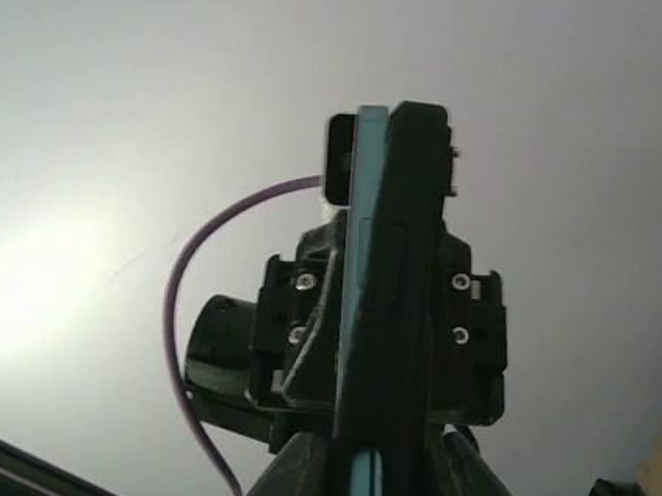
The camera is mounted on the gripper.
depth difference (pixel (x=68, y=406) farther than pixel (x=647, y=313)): 11.5cm
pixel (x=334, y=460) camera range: 9.1cm
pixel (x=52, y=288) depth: 74.4cm
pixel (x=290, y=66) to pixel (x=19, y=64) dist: 31.3cm
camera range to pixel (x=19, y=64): 71.1cm
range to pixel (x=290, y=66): 66.9cm
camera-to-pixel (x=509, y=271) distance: 66.6cm
